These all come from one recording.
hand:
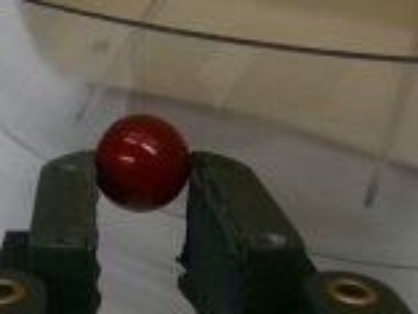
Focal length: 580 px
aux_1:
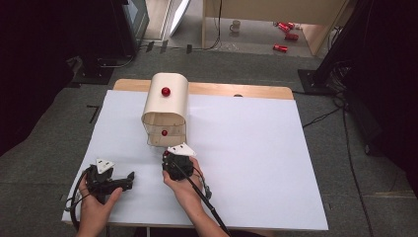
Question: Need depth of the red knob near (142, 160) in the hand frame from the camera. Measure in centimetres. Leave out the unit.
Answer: 9.7

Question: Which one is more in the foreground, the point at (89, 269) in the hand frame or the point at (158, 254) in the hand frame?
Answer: point at (89, 269) in the hand frame

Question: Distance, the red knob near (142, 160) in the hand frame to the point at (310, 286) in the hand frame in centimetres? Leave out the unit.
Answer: 3.6

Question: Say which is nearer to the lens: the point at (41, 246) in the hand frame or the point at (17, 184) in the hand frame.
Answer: point at (41, 246) in the hand frame

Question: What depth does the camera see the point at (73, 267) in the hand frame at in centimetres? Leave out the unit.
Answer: 7.0

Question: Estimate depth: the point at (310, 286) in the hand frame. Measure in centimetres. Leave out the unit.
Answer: 7.5

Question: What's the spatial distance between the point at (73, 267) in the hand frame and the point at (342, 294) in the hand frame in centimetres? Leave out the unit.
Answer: 3.3

